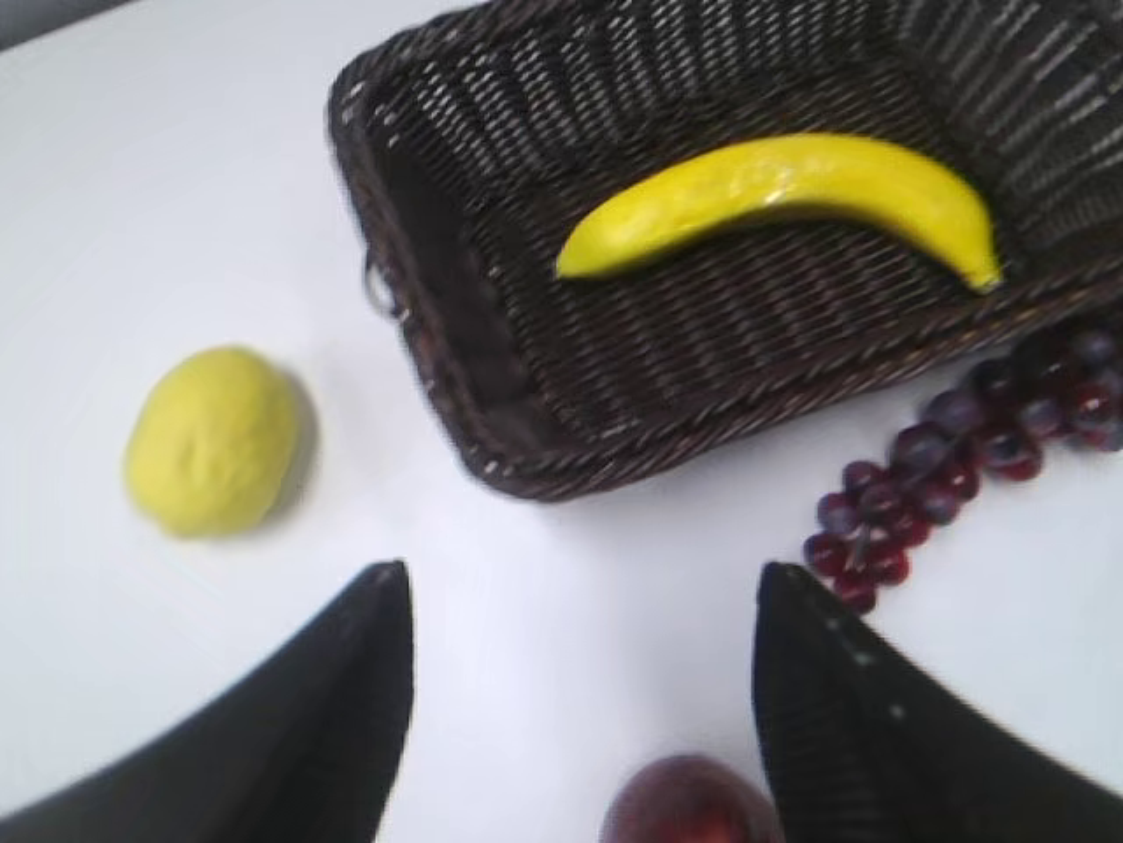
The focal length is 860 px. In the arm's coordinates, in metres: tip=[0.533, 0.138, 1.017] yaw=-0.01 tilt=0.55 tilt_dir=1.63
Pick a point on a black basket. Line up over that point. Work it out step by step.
Black basket: at (437, 353)
Spot straight below the gripper: (597, 585)
Gap right in the picture ≈ -0.061 m
Gap up in the picture ≈ 0.087 m
Picture right, in the arm's axes = (cos(yaw), sin(yaw)) = (cos(-0.01), sin(-0.01)) = (1.000, -0.010)
Picture up, in the arm's axes = (-sin(yaw), cos(yaw)) = (0.010, 1.000)
Move = gap right × picture right + gap up × picture up = -0.061 × (1.000, -0.010) + 0.087 × (0.010, 1.000) = (-0.060, 0.088) m
Target = tip + move = (0.533, 0.138) + (-0.060, 0.088) = (0.473, 0.226) m
Distance to move = √((-0.060)² + 0.088²) = 0.107 m
Already lined up (within 0.02 m)? 0.107 ≥ 0.02, so no
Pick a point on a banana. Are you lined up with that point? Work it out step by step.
Banana: at (788, 192)
Spot straight below the gripper: (597, 585)
Gap right in the picture ≈ 0.082 m
Gap up in the picture ≈ 0.169 m
Picture right, in the arm's axes = (cos(yaw), sin(yaw)) = (cos(-0.01), sin(-0.01)) = (1.000, -0.010)
Picture up, in the arm's axes = (-sin(yaw), cos(yaw)) = (0.010, 1.000)
Move = gap right × picture right + gap up × picture up = 0.082 × (1.000, -0.010) + 0.169 × (0.010, 1.000) = (0.084, 0.168) m
Target = tip + move = (0.533, 0.138) + (0.084, 0.168) = (0.617, 0.306) m
Distance to move = √(0.084² + 0.168²) = 0.188 m
Lined up (within 0.02 m)? 0.188 ≥ 0.02, so no
